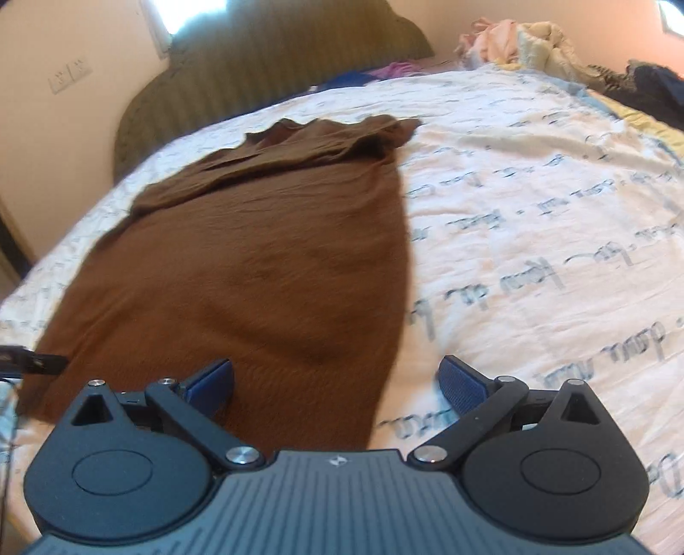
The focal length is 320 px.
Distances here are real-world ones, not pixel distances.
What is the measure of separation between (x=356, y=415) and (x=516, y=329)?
90 mm

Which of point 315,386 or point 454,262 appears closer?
point 315,386

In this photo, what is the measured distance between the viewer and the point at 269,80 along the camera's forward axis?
118.6 cm

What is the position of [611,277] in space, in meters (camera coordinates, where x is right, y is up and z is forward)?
(0.166, 0.006, 0.142)

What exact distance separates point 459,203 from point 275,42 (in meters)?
1.418

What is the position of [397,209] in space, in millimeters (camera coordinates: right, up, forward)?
(46, 61, 244)

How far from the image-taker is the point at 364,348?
0.521 ft

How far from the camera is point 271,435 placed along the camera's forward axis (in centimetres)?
13.5

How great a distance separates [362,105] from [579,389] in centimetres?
60.7

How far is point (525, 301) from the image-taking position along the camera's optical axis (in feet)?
0.504

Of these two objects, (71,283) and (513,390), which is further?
(71,283)

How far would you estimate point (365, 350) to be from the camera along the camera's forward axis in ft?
0.518

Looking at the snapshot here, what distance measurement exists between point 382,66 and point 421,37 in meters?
0.553

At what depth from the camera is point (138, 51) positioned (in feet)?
2.590

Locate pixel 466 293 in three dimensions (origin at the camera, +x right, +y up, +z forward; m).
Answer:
(0.071, -0.003, 0.170)

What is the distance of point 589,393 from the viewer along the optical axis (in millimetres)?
70

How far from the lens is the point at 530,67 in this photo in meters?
0.569

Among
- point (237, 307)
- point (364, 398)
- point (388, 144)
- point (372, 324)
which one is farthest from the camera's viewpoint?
point (388, 144)

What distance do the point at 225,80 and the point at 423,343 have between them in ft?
4.473

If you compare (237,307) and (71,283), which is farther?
(71,283)

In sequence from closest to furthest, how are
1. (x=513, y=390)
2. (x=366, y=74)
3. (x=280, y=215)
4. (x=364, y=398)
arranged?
(x=513, y=390), (x=364, y=398), (x=280, y=215), (x=366, y=74)

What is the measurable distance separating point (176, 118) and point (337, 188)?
1098 millimetres

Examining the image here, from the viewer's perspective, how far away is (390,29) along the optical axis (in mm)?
1485
